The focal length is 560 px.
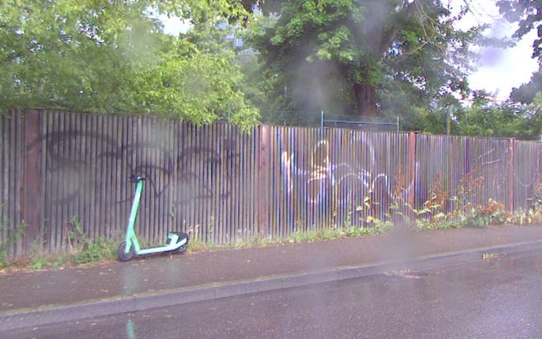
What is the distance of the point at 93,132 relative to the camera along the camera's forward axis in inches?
326

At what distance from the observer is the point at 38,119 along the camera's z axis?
7803mm

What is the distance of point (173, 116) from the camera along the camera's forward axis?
9062 mm

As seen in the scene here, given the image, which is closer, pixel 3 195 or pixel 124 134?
pixel 3 195

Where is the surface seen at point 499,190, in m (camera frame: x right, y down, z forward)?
(5.99, 0.53, 14.71)

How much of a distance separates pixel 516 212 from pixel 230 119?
8.13 metres

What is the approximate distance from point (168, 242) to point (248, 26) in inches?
139

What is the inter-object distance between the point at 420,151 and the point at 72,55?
8300 mm

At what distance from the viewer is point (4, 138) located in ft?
24.7

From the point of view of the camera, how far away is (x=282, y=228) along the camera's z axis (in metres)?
10.3

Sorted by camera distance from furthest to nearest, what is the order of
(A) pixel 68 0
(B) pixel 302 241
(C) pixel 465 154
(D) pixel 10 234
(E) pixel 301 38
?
(E) pixel 301 38
(C) pixel 465 154
(B) pixel 302 241
(D) pixel 10 234
(A) pixel 68 0

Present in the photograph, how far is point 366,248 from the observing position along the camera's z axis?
38.0 feet

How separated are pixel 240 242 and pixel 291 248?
123cm

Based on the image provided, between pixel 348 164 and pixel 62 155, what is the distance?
223 inches

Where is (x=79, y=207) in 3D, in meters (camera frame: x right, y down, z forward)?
(-2.83, 0.54, 8.23)

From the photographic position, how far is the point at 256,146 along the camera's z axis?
10114 mm

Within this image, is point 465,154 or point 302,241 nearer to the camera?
point 302,241

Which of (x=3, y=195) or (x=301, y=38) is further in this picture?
(x=301, y=38)

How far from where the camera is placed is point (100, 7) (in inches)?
262

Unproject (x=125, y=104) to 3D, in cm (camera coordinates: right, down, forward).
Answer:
(-220, -95, 835)

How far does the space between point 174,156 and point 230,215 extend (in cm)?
145

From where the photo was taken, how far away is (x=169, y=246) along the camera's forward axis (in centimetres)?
856

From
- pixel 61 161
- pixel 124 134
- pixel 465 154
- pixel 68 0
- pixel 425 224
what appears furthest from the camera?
pixel 465 154
